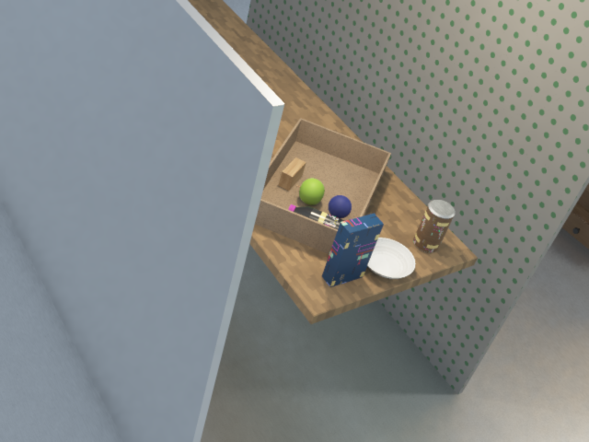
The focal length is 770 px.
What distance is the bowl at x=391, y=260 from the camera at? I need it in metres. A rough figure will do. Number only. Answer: 1.8
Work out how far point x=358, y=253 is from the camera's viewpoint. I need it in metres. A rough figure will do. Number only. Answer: 1.7
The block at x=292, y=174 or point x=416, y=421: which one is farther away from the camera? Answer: point x=416, y=421
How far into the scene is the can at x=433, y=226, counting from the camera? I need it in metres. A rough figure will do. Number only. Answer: 1.8
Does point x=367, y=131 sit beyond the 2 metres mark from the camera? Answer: yes
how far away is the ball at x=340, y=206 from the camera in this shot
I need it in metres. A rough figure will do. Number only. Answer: 1.8
